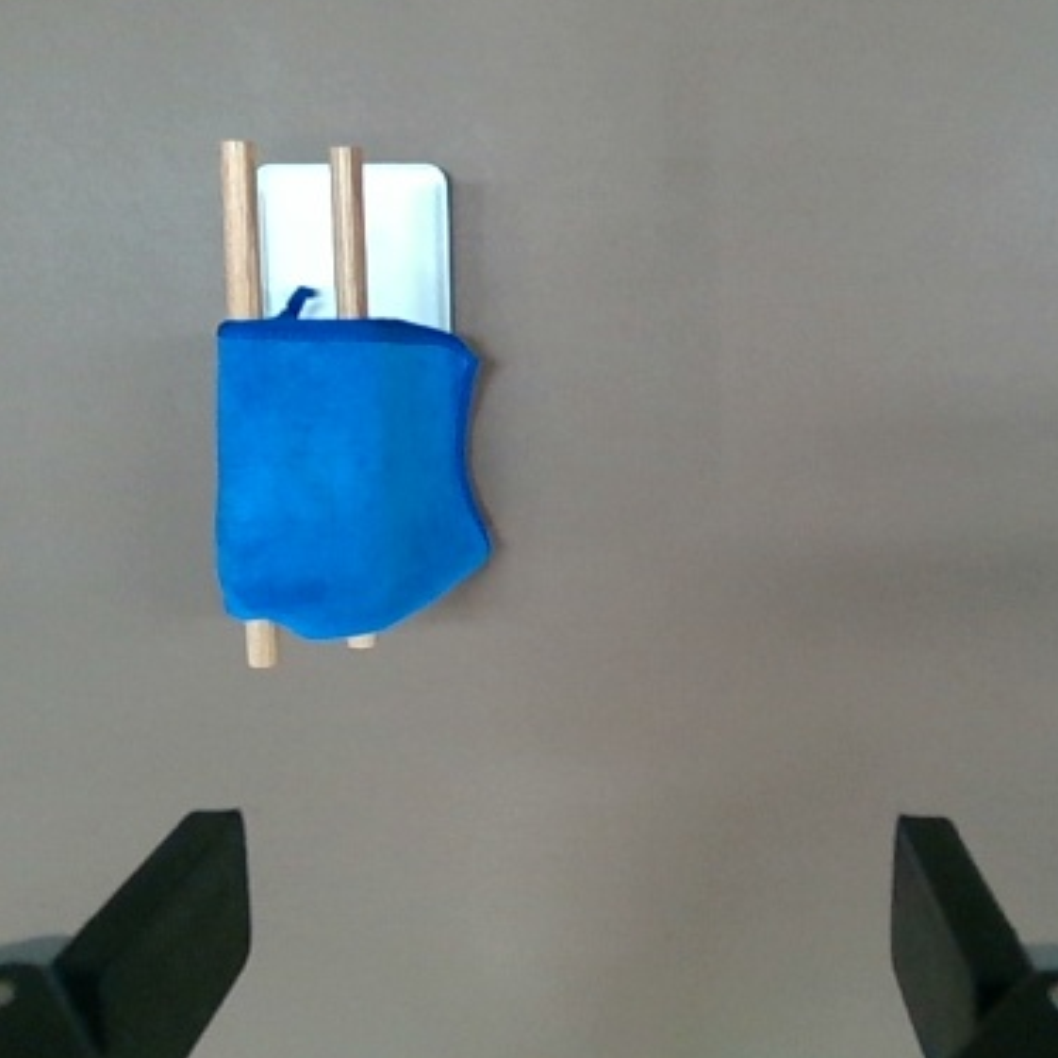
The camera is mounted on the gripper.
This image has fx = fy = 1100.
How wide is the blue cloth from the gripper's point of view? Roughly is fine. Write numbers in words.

thirteen centimetres

